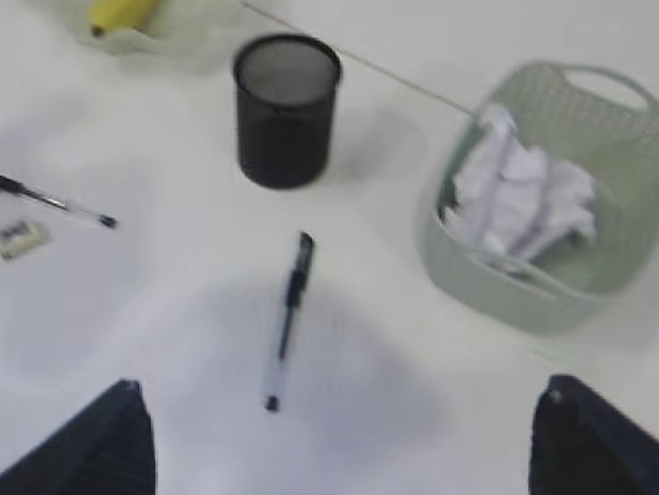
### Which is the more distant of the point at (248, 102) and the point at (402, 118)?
The point at (402, 118)

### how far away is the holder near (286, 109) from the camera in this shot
About 51.4 centimeters

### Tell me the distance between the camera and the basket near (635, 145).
About 57.2 centimeters

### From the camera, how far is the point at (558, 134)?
About 60.7 centimeters

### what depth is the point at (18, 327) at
About 51.7 centimeters

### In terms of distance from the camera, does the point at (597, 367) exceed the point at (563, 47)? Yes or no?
No

